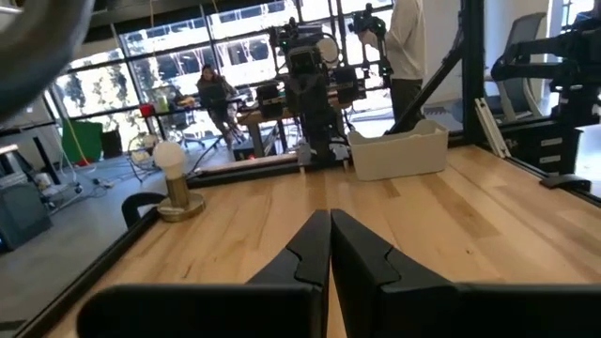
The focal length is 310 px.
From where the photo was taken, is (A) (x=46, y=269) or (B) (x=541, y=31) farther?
(A) (x=46, y=269)

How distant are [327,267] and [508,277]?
1.136ft

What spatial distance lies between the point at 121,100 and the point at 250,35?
2.109 m

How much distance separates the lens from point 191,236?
1.788ft

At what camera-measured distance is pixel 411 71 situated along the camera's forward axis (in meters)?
2.146

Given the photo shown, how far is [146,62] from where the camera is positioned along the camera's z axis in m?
4.275

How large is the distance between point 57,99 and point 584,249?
18.783 ft

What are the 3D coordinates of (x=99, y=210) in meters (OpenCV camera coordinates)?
(-2.269, 0.430, 3.365)

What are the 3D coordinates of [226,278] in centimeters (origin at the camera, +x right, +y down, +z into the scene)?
(-10.2, 14.3, 41.0)

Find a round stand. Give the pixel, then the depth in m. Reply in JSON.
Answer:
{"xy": [174, 183], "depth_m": 0.616}

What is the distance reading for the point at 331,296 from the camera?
0.343 metres

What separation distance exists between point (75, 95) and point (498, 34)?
5.437 m

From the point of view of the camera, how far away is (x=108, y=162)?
465.7cm

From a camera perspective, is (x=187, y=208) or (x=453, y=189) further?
(x=187, y=208)

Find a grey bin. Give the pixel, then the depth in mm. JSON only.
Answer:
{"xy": [397, 154], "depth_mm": 602}

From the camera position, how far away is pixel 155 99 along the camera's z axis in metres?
4.229

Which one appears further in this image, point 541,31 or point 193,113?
point 193,113

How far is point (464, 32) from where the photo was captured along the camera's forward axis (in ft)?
2.090

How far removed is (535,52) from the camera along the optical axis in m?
0.759
